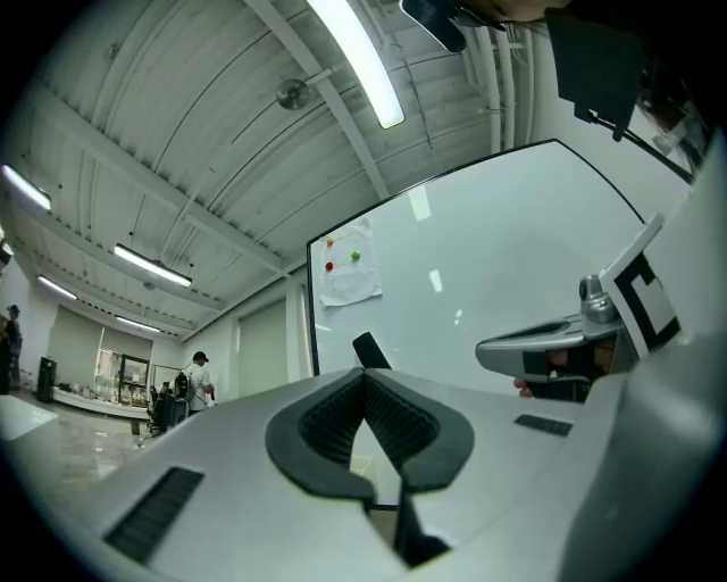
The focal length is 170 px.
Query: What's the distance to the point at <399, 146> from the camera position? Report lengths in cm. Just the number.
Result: 135
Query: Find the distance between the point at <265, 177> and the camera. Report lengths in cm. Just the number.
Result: 135
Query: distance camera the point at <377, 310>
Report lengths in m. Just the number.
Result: 0.44
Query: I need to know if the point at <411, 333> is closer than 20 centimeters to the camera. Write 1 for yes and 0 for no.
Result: 0
